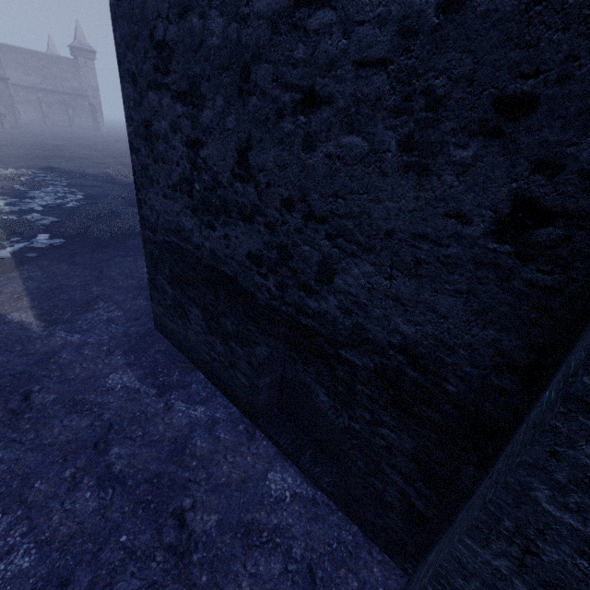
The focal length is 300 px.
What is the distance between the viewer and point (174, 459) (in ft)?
13.4

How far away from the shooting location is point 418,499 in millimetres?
2771

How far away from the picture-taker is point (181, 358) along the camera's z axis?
5832mm

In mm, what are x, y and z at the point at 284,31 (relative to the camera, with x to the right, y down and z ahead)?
(-81, -2006, 2248)

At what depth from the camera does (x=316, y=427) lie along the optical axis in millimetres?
4172

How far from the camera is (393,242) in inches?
85.0

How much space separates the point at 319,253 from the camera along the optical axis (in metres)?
2.67

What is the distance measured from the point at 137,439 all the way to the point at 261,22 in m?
5.09

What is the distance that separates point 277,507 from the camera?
369 cm

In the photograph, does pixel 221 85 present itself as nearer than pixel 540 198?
No

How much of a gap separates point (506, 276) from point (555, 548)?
4.26 feet

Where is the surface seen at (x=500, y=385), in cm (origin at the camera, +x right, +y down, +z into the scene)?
(136, 60, 196)

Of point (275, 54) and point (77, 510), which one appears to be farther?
point (77, 510)

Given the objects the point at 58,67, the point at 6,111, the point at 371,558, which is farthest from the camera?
the point at 58,67

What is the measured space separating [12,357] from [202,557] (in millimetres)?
4988

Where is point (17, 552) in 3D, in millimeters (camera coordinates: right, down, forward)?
(-2870, 2670, 3057)

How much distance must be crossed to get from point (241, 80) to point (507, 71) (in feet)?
7.07

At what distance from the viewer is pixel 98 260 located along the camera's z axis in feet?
30.3

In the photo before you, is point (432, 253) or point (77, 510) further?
point (77, 510)

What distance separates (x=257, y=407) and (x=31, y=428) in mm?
3239

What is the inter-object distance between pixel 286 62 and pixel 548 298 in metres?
2.46

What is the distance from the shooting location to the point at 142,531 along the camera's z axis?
3.33 meters

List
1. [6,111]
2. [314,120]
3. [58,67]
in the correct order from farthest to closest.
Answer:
[58,67] → [6,111] → [314,120]
